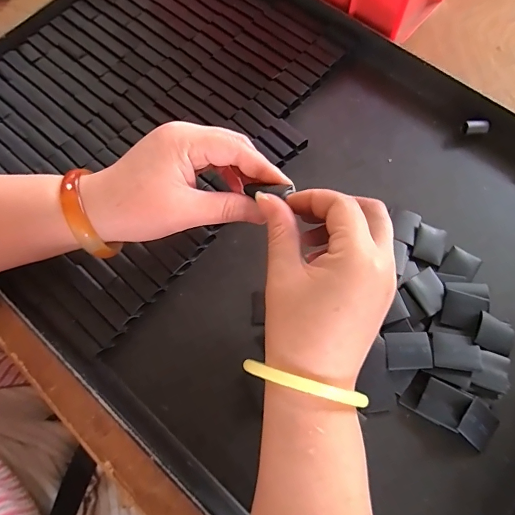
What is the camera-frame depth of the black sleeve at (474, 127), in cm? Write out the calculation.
Opposite edges: (462, 127), (489, 127)
Real span parallel to the image plane ≈ 2.5 cm
Span in pixels = 489 - 462 = 27 px
Focal length ≈ 390 px
Distance from the camera = focal length × real span / span in pixels = 390 × 2.5 / 27 = 36.1 cm
